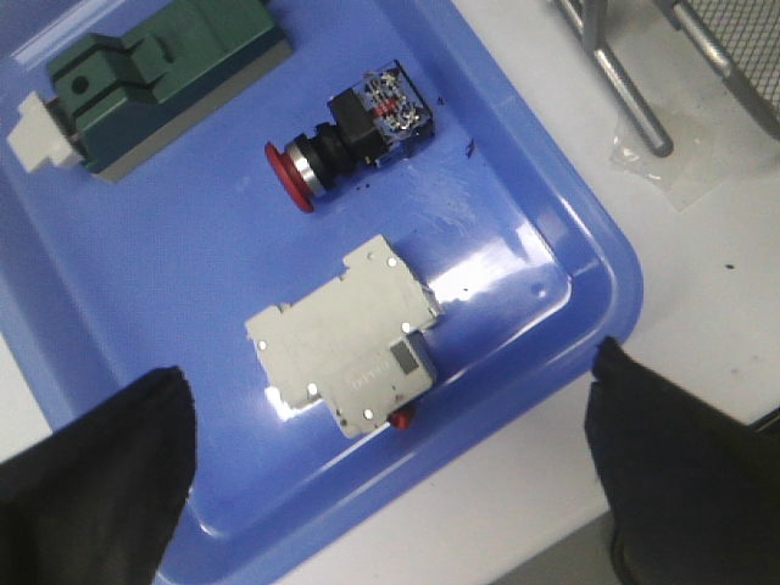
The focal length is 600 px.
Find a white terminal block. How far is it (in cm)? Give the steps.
Location: (346, 354)
Edges: (318, 288), (397, 409)
Span in pixels = √((397 - 318)² + (409 - 288)²) = 145 px
Physical span ≈ 6.1 cm
Distance = focal length · physical span / span in pixels = 600 · 6.1 / 145 = 25.2 cm
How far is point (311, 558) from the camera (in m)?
0.285
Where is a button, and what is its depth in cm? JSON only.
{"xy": [346, 134], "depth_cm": 27.0}
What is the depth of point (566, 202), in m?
0.254
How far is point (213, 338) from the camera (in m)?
0.300
